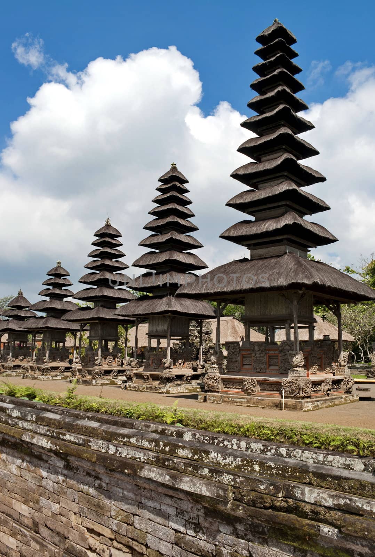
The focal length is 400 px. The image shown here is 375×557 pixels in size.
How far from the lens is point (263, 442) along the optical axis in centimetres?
511

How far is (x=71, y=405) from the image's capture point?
874 centimetres

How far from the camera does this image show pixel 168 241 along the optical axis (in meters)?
25.1

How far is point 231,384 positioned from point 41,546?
9.92m

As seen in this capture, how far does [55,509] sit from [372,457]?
19.3 feet

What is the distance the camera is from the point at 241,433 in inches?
229

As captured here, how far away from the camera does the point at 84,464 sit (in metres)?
6.78

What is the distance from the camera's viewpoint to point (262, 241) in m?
18.3

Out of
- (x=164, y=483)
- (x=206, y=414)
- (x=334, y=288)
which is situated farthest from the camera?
(x=334, y=288)

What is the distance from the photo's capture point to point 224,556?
479 cm

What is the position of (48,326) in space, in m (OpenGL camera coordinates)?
(-12.35, -4.25, -35.84)

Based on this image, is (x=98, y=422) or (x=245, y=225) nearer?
(x=98, y=422)

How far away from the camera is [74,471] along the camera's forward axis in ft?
23.1

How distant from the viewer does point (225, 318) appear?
41.1 m

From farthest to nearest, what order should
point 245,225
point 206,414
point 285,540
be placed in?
point 245,225 → point 206,414 → point 285,540

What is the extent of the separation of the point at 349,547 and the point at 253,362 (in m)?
12.7

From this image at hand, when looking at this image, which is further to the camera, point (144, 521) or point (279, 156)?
point (279, 156)

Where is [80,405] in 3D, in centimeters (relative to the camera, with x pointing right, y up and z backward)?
(-229, -270, -860)

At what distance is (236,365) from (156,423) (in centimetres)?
1092

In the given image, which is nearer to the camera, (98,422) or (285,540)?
(285,540)

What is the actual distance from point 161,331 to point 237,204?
9.25 meters

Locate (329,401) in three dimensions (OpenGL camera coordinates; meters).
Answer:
(5.56, -4.82, -15.82)

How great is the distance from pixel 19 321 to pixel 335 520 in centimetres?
4427
